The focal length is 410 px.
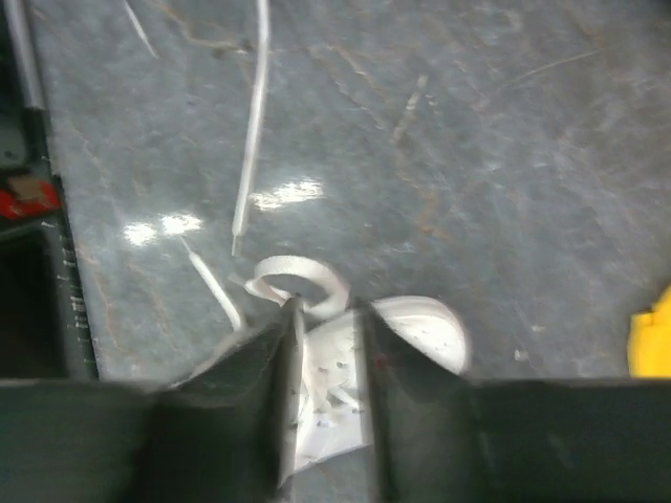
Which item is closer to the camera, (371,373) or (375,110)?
(371,373)

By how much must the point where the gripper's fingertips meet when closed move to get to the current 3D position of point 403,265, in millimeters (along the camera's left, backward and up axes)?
(-61, -201, 10)

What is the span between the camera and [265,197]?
35.5 cm

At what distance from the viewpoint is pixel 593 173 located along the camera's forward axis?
0.352 meters

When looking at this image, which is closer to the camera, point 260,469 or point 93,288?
point 260,469

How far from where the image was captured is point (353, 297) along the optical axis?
0.348 meters

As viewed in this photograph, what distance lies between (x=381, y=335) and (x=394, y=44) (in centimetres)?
33.2

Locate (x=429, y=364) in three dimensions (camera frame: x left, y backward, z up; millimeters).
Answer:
(-21, -88, -24)

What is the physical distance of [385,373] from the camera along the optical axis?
8.3 centimetres

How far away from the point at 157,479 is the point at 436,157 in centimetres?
35.0

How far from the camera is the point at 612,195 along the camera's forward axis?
0.351m

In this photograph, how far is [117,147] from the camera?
1.182 feet

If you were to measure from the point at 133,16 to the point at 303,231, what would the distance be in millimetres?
251

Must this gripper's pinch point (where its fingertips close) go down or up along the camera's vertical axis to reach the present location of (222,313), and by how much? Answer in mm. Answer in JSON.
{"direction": "down", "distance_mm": 31}

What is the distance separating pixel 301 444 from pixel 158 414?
0.252 meters

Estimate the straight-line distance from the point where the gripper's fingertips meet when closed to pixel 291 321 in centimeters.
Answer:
2.8

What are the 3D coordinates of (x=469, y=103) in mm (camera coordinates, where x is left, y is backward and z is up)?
(-119, -358, 131)

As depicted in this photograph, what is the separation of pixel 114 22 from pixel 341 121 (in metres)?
0.226

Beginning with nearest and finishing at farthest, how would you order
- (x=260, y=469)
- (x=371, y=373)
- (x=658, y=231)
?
1. (x=260, y=469)
2. (x=371, y=373)
3. (x=658, y=231)

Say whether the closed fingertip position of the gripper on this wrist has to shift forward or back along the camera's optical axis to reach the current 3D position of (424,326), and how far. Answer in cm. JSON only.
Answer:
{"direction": "forward", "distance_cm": 14.4}

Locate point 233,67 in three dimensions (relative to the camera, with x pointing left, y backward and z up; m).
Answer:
(0.090, -0.364, 0.165)

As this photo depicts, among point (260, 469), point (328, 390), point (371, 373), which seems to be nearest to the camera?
point (260, 469)

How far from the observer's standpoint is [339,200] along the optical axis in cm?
35.4

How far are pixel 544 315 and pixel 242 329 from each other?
256mm

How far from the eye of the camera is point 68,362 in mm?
142

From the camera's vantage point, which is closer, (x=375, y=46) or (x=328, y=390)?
(x=328, y=390)

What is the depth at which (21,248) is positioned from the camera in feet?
0.405
